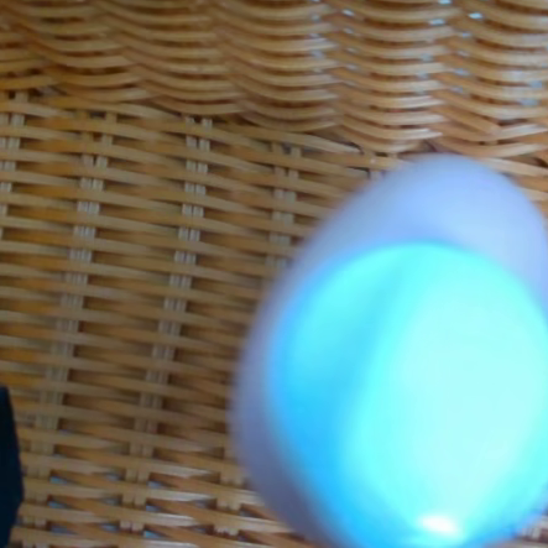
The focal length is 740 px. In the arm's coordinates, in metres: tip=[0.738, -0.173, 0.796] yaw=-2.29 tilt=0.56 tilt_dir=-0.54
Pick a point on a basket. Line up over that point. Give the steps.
Basket: at (137, 126)
Spot straight below the gripper: (347, 423)
Error right in the picture ≈ -0.052 m
Error up in the picture ≈ 0.073 m
Picture right, in the arm's axes = (cos(yaw), sin(yaw)) = (cos(-2.29), sin(-2.29)) = (-0.659, -0.752)
Picture up, in the arm's axes = (-sin(yaw), cos(yaw)) = (0.752, -0.659)
Move = error right · picture right + error up · picture up = -0.052 · (-0.659, -0.752) + 0.073 · (0.752, -0.659) = (0.089, -0.009) m
Goal = tip + move = (0.738, -0.173) + (0.089, -0.009) = (0.827, -0.182) m
Distance to move = √(0.089² + (-0.009)²) = 0.089 m
Lined up to begin with (within 0.02 m)? 0.089 ≥ 0.02, so no
